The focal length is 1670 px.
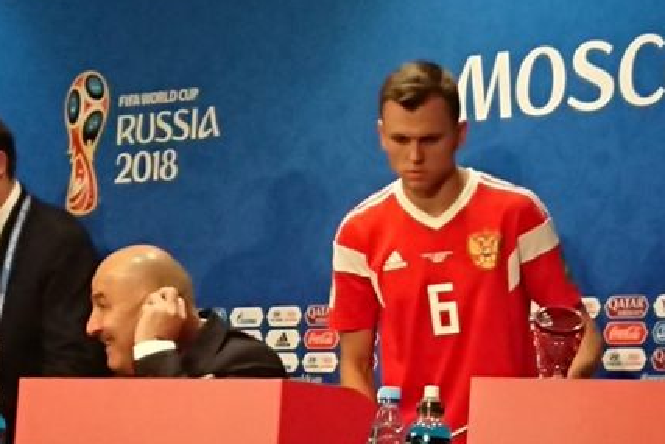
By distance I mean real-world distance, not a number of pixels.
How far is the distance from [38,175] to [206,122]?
0.59 meters

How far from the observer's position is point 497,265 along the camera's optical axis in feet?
11.1

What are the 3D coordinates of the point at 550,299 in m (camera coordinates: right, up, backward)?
(0.44, -0.16, -3.33)

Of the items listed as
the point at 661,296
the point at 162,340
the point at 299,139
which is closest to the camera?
the point at 162,340

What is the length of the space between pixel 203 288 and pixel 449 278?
115 cm

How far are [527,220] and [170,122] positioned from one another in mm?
1405

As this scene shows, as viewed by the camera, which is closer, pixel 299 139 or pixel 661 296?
pixel 661 296

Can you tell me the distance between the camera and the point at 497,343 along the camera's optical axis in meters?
3.34

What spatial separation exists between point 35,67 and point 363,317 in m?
1.70

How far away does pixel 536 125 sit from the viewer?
3.85 metres

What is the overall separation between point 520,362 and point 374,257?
39 cm

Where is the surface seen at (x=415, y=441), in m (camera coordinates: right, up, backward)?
(0.10, -0.26, -2.01)

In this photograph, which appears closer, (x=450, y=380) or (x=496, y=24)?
(x=450, y=380)

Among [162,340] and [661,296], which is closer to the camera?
[162,340]

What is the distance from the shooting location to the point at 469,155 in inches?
155

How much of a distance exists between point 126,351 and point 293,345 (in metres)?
1.12

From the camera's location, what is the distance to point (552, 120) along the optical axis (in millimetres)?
3828

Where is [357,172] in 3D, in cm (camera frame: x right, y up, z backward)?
(6, 12, -411)

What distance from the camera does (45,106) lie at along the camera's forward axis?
4749 mm

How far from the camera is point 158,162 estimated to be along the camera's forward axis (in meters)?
4.53

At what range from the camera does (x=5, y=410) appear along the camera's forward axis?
3812 millimetres

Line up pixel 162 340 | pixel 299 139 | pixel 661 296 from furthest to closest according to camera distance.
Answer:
pixel 299 139 → pixel 661 296 → pixel 162 340

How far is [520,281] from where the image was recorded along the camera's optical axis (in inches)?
133
